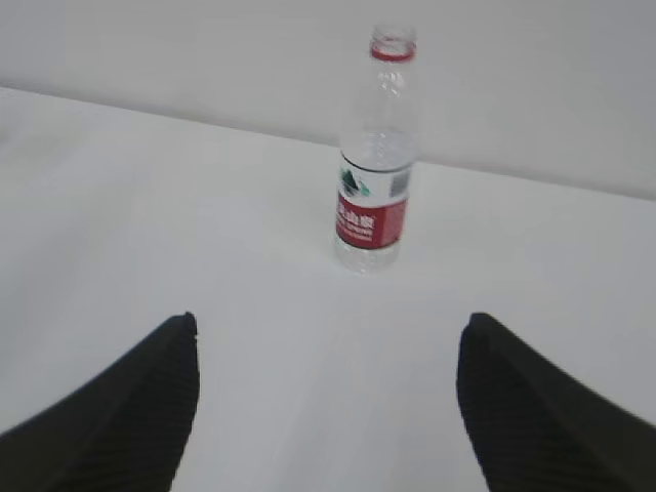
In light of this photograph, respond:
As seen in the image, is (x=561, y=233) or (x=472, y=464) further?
(x=561, y=233)

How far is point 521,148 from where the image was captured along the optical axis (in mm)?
593

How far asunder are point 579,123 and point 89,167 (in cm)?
55.2

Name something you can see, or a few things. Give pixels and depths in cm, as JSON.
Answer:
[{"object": "bottle", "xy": [376, 154], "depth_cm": 37.9}]

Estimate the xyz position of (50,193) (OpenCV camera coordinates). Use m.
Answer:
(-0.303, -0.037, 0.550)

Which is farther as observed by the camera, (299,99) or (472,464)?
(299,99)

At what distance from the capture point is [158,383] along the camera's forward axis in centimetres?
9.2

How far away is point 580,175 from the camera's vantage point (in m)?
0.596

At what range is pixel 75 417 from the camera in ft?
0.247

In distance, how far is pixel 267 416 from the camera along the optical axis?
364 millimetres

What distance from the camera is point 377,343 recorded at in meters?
0.411

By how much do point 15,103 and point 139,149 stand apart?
0.724 feet

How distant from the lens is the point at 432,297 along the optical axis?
44.8cm

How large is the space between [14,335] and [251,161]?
11.75 inches

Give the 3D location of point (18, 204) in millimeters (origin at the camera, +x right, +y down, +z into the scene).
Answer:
(-328, -24, 534)

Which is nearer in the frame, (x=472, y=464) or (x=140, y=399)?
(x=140, y=399)

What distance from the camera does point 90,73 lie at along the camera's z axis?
700mm

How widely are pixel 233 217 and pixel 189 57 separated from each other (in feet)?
0.806
